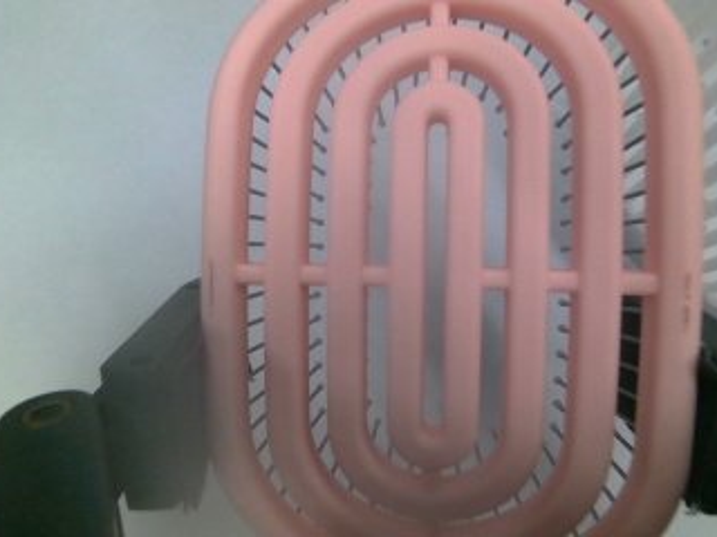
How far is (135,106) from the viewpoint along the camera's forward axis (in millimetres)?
179

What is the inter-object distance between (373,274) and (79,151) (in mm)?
157

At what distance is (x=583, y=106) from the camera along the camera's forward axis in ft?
0.215

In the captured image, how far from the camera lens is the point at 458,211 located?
0.221ft

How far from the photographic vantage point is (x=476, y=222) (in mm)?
67

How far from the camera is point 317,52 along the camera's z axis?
69 mm

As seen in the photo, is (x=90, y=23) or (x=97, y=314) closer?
(x=97, y=314)

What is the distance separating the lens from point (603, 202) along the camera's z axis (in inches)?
2.54

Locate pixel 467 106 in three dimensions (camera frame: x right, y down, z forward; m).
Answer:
(0.015, -0.023, 0.067)

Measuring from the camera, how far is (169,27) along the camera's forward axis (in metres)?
0.184

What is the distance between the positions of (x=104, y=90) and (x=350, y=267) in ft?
0.527

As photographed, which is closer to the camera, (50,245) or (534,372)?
(534,372)

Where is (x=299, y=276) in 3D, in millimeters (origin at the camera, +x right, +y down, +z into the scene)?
(-8, 1, 68)

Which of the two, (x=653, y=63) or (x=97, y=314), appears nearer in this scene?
(x=653, y=63)

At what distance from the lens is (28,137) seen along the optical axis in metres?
0.180

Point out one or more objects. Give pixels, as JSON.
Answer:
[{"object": "pink vented hairbrush", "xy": [451, 269]}]

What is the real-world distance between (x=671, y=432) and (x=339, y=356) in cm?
4.7
